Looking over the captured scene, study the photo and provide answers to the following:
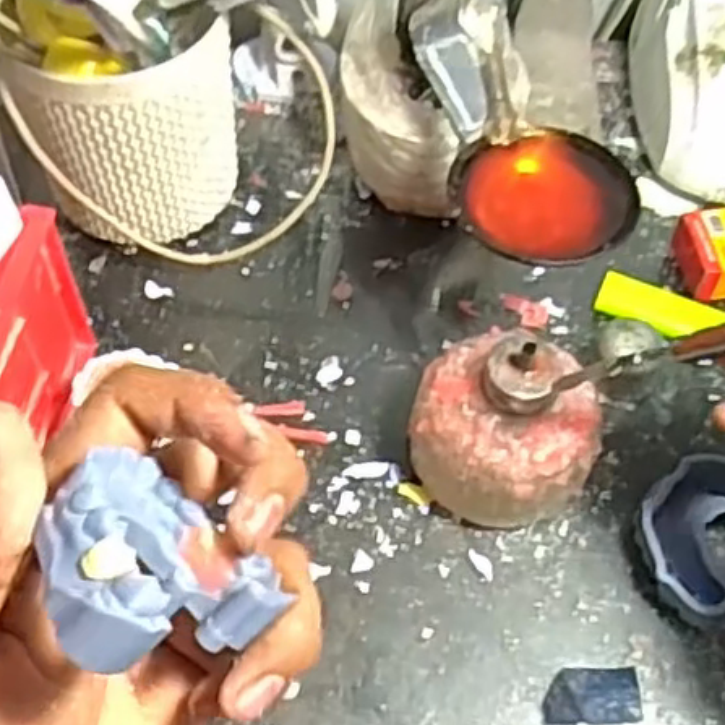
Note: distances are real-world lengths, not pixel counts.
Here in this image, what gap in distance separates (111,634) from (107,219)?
283 mm

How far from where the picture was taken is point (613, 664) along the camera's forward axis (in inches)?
15.12

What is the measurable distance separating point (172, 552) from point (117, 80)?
0.213 meters

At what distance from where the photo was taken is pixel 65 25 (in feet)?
1.378

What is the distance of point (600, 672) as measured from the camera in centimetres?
38.2

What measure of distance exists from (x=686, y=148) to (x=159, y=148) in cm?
25.2

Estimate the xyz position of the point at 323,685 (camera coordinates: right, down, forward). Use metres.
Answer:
(-0.015, 0.122, 0.382)

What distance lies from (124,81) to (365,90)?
111 millimetres

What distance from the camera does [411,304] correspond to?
1.777 ft

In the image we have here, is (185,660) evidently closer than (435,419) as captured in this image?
Yes

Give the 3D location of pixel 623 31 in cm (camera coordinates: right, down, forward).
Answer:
(15.1, -19.1, 57.8)

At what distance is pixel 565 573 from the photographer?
15.97 inches

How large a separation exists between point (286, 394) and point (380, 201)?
119 millimetres

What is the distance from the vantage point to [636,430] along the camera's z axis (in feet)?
1.450

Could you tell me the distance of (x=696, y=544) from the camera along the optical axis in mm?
391

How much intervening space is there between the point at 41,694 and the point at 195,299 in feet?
0.821

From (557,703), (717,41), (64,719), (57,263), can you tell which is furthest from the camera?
(717,41)

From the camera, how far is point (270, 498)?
0.273 metres

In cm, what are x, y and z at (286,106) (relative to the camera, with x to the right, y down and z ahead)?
(-4.0, -13.6, 54.4)

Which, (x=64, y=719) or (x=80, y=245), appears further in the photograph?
(x=80, y=245)

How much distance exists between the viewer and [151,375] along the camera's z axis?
270mm

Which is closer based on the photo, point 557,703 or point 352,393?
point 557,703

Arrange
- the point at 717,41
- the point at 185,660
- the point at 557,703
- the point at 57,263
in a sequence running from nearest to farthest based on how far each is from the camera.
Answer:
the point at 185,660, the point at 557,703, the point at 57,263, the point at 717,41
